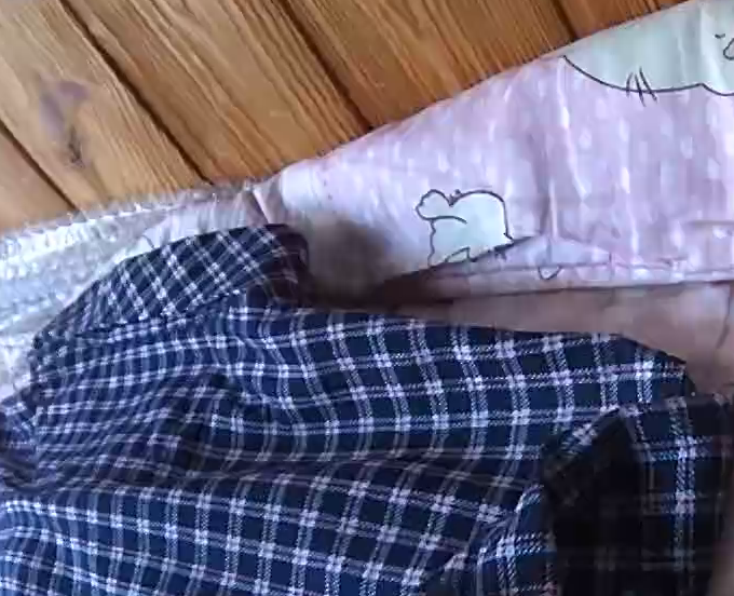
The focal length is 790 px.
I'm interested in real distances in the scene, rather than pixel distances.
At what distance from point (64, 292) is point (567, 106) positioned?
0.300m

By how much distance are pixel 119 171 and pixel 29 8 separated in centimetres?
9.4

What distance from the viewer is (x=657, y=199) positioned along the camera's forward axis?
7.87 inches

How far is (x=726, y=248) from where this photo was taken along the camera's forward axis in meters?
0.189

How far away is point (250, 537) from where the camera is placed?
8.17 inches

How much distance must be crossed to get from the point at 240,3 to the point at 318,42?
3.5 cm

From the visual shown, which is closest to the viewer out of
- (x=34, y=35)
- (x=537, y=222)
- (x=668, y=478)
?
(x=668, y=478)

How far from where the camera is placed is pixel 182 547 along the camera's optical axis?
0.730ft

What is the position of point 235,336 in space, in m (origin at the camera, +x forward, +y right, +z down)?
(0.249, -0.041, 0.011)

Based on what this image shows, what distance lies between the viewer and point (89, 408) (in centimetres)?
32.0

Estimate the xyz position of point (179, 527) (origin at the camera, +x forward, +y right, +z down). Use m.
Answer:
(0.224, -0.057, 0.064)

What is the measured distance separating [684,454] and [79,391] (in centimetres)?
26.4

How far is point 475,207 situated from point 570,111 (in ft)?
0.133

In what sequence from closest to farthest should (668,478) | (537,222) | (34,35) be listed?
(668,478) < (537,222) < (34,35)

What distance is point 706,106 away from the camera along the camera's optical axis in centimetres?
18.8

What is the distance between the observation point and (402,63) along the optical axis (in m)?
0.288

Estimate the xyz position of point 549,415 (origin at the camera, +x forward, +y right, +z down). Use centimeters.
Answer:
(19.0, 4.4, 2.8)

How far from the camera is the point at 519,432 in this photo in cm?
19.3

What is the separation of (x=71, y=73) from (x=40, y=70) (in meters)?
0.020

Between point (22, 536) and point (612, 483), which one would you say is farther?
point (22, 536)

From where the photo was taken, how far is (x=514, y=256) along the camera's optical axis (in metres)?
0.233

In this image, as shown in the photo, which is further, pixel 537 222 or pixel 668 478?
pixel 537 222
